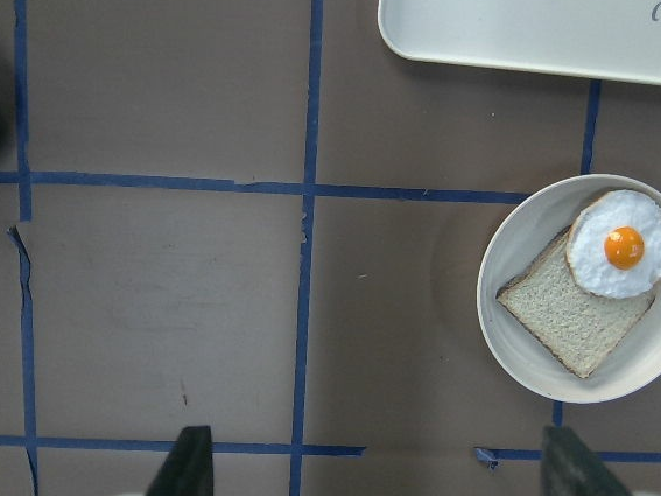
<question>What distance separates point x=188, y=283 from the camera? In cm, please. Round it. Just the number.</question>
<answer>48</answer>
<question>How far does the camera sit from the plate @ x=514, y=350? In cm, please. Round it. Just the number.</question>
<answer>48</answer>
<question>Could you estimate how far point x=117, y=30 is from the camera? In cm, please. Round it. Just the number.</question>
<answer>45</answer>
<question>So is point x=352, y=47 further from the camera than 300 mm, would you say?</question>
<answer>Yes.</answer>
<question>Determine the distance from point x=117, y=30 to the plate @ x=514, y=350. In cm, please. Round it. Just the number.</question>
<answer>44</answer>
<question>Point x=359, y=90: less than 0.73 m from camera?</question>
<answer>Yes.</answer>
